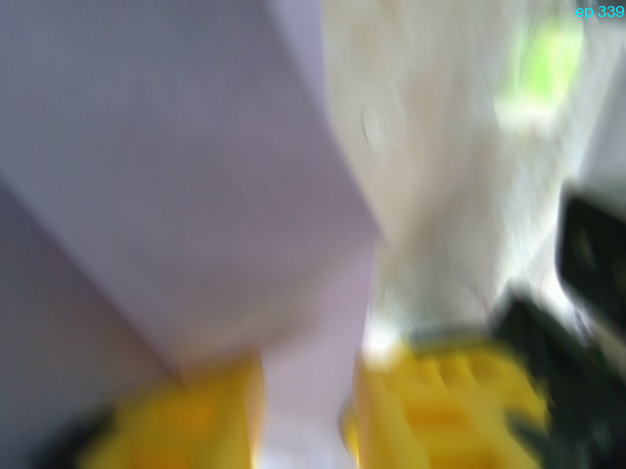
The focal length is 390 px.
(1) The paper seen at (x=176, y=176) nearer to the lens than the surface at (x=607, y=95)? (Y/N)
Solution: Y
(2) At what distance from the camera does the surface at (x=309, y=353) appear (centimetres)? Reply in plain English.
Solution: The range from the camera to the surface at (x=309, y=353) is 11.1cm.
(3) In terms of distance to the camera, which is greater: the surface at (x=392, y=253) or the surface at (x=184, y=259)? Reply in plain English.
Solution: Measured from the camera, the farther of the surface at (x=392, y=253) and the surface at (x=184, y=259) is the surface at (x=392, y=253).
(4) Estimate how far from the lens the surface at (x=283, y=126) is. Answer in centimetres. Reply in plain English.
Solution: The surface at (x=283, y=126) has a depth from the camera of 7.5cm.
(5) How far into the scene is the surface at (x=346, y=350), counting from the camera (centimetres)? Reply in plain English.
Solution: The photo places the surface at (x=346, y=350) at a depth of 13.0cm.
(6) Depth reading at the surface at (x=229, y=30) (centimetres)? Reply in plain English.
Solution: The surface at (x=229, y=30) has a depth from the camera of 6.1cm.
